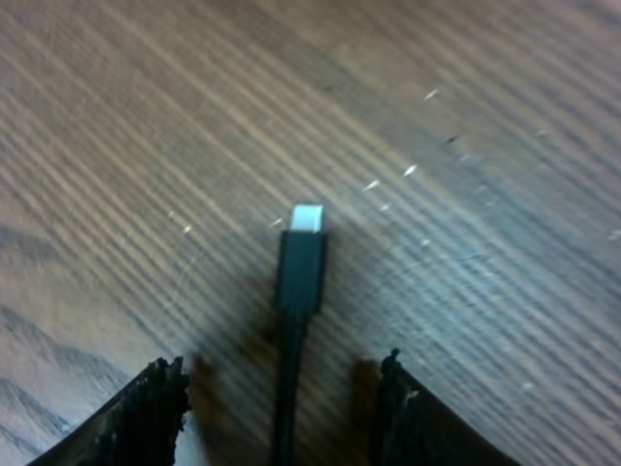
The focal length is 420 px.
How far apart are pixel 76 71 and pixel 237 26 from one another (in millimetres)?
52

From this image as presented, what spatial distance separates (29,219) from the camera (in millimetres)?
117

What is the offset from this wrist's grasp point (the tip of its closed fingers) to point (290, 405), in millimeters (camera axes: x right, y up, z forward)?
(1, -9, 10)

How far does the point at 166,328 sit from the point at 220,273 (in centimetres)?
2.0

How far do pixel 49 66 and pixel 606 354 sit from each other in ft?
0.576

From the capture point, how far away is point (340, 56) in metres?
0.123

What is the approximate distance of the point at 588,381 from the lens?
10.5 centimetres

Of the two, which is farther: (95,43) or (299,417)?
(95,43)

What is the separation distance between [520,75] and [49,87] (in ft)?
0.459

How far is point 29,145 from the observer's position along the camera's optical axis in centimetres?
12.1

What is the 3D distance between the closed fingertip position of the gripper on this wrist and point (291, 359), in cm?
1.3

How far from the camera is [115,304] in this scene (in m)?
0.111

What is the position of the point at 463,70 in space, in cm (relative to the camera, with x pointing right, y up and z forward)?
(4.3, 4.6, 12.1)

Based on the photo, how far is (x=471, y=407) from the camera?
0.105 m

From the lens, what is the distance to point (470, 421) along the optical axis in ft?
0.342

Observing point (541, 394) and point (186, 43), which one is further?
point (186, 43)

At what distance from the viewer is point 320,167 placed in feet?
0.384

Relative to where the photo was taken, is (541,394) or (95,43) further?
(95,43)

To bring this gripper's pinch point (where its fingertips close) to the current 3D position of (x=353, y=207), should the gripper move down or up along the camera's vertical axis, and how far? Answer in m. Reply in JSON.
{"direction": "up", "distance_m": 0.041}

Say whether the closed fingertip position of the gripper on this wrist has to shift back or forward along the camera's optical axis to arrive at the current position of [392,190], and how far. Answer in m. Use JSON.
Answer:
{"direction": "forward", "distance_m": 0.021}

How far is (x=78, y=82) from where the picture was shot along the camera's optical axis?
12.4cm

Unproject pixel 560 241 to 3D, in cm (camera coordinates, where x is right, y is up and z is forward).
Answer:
(6.5, -0.2, 11.2)

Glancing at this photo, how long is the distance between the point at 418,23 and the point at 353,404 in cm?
10.8

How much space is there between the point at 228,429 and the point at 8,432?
0.059 metres

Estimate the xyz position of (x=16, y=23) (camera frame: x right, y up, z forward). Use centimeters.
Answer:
(-9.5, 6.8, 12.9)
